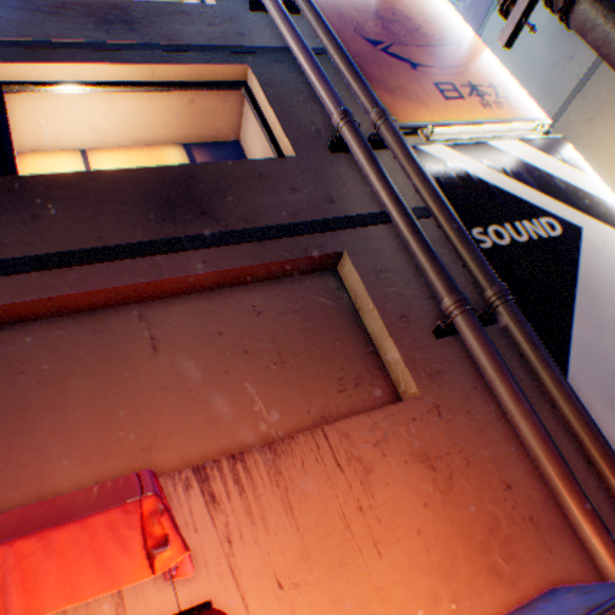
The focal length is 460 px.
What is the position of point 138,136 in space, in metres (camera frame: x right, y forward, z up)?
(-2.18, 6.25, 2.17)

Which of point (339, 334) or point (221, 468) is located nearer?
point (221, 468)

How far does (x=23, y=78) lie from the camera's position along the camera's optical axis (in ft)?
17.1

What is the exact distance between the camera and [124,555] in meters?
1.89

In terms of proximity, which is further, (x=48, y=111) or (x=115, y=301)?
(x=48, y=111)

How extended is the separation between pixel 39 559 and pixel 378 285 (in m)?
3.47

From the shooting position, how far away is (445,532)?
325 cm

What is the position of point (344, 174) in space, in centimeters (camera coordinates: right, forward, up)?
(42, 535, 144)

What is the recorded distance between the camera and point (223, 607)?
8.73ft

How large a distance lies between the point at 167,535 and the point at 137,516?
0.16m

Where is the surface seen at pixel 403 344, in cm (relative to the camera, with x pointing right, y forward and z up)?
(87, 417, -36)

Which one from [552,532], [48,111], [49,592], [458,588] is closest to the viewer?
[49,592]

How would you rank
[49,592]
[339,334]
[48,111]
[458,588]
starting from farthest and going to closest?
[48,111]
[339,334]
[458,588]
[49,592]

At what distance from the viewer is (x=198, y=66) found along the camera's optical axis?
5849 mm

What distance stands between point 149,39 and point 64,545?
587cm

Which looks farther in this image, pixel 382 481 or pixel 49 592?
pixel 382 481

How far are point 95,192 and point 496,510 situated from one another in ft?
14.4

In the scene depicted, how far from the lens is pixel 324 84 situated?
18.4ft

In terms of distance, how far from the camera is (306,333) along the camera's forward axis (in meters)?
4.33

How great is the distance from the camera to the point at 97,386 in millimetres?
3578

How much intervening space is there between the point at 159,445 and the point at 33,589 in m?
1.65

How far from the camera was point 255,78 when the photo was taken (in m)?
5.99

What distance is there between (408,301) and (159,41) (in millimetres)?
4417
